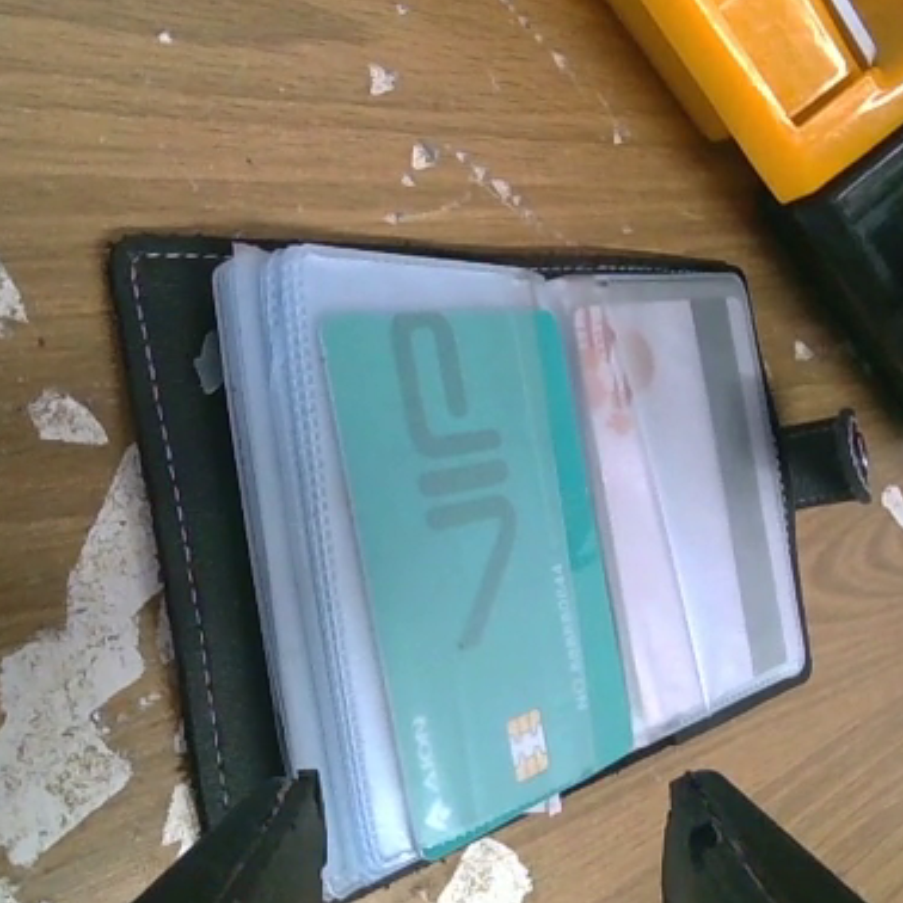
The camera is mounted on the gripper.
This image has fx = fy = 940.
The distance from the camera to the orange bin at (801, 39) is 19.1 centimeters.
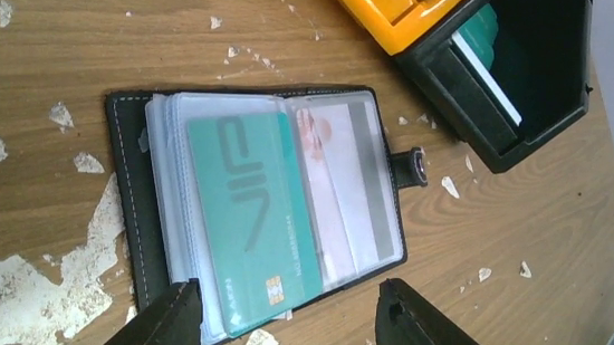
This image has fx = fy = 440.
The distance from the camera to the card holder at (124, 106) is 16.5 centimeters.
